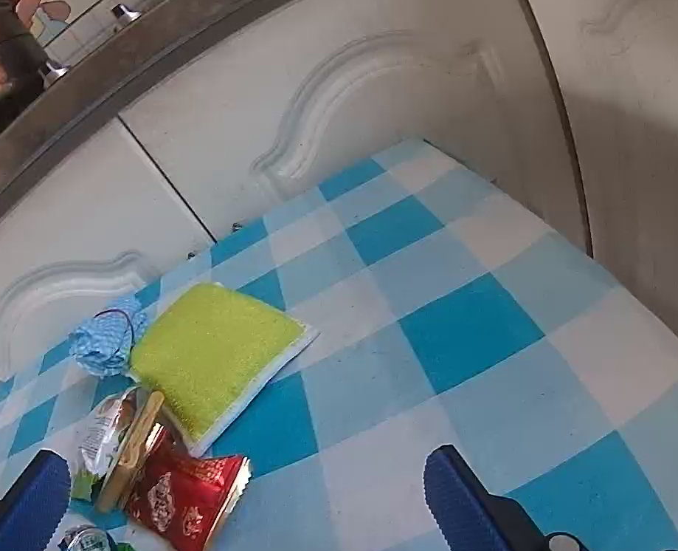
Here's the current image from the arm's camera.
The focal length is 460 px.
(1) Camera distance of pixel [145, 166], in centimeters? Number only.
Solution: 37.7
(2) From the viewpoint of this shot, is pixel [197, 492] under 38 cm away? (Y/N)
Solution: Y.
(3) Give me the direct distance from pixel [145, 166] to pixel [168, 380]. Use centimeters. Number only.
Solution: 22.2
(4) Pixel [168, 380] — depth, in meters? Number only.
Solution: 0.244
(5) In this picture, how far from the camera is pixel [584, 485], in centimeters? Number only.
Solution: 12.9
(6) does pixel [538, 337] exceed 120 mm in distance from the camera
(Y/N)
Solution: Y.
